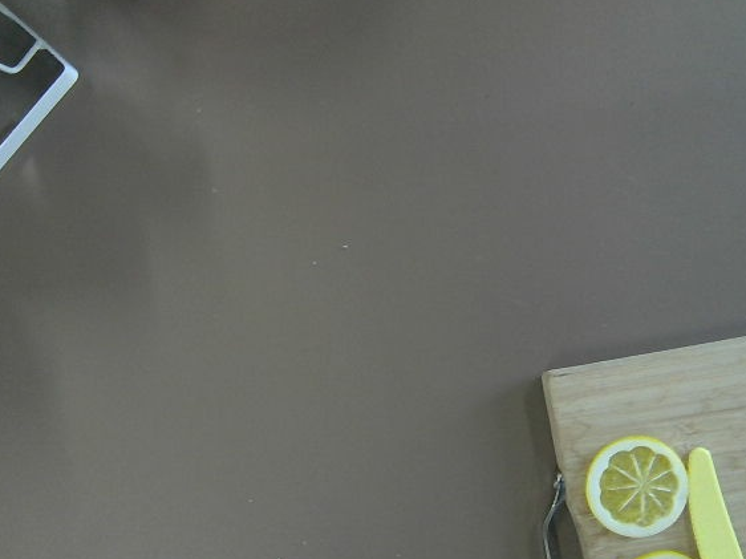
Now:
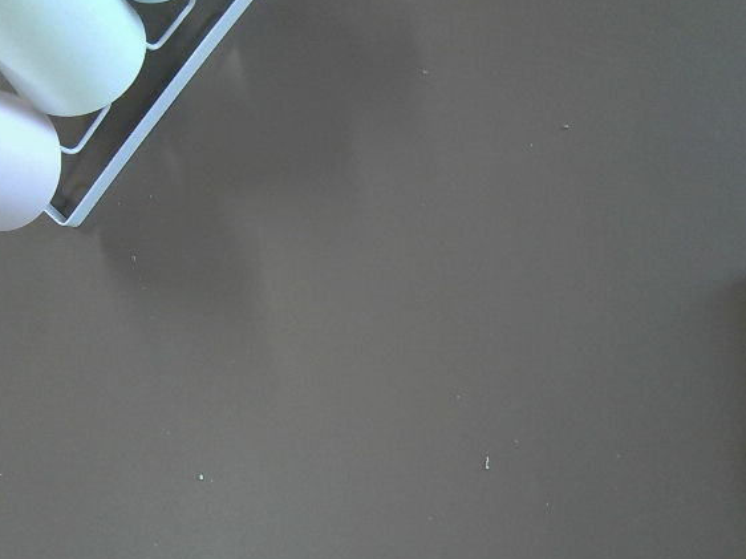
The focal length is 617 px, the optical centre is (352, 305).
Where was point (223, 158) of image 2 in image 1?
[22, 263]
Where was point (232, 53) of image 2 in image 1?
[32, 159]
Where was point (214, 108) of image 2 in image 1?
[13, 212]
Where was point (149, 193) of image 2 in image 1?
out of view
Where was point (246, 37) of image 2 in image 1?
[46, 144]
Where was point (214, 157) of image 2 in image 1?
[13, 261]
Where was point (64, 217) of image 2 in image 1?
out of view
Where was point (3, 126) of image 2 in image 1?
out of view
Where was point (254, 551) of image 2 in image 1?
out of view
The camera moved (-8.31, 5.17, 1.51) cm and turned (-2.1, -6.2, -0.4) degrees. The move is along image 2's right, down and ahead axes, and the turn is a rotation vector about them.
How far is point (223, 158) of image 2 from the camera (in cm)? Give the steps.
Match in image 1: (22, 263)
Lens distortion: small
Corrected for the turn = (22, 263) rotated by (2.1, 6.2, 0.4) degrees = (103, 241)
Disparity in x = 103 − 223 = -120 px
Pixels from centre = 103 − 352 = -249 px
Depth = (focal length × move right − pixels from centre × move ahead) / disparity = (617 × (-8.31) − (-249) × 1.51) / (-120) = (-5127.27 − (-375.99)) / (-120) = -4751.28 / (-120) = 39.6 cm
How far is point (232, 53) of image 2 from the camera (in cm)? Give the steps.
Match in image 1: (32, 159)
Lens distortion: small
Corrected for the turn = (32, 159) rotated by (2.1, 6.2, 0.4) degrees = (111, 141)
Disparity in x = 111 − 232 = -121 px
Pixels from centre = 111 − 352 = -241 px
Depth = (focal length × move right − pixels from centre × move ahead) / disparity = (617 × (-8.31) − (-241) × 1.51) / (-121) = (-5127.27 − (-363.91)) / (-121) = -4763.36 / (-121) = 39.4 cm
